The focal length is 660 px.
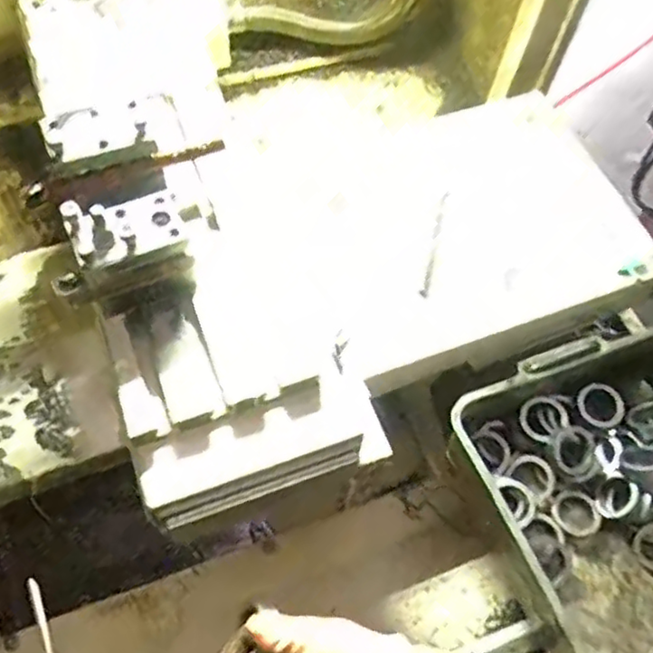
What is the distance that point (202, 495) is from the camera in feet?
1.915

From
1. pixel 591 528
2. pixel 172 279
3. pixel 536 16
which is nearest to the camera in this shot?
pixel 172 279

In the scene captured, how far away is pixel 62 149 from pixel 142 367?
0.204 m

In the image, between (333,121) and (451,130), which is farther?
(333,121)

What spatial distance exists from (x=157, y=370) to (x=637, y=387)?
547mm

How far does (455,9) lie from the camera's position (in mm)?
1096

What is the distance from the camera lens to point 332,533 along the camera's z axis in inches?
32.88

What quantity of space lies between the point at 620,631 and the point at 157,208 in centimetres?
62.0

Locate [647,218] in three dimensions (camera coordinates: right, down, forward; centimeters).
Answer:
(86.1, -29.0, 177.8)

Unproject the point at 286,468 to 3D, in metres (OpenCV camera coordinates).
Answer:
(-0.036, 0.129, 0.600)

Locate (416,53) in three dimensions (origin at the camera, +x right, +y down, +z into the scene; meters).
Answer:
(0.165, -0.501, 1.216)

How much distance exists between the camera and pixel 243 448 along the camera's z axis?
1.961 ft

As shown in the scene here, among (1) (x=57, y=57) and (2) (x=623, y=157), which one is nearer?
(1) (x=57, y=57)

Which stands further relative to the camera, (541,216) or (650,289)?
(541,216)

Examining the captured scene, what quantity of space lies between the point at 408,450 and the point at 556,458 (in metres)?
0.238

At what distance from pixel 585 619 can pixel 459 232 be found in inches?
25.49

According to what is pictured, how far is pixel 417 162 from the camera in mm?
1124

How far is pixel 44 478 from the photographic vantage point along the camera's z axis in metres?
0.669

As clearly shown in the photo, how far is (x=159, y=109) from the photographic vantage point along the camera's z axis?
743 mm

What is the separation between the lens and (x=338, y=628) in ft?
1.654

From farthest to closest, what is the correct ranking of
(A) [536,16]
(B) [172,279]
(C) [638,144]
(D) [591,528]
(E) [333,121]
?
(C) [638,144], (E) [333,121], (A) [536,16], (D) [591,528], (B) [172,279]

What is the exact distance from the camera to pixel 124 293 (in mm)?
590

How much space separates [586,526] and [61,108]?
750 millimetres
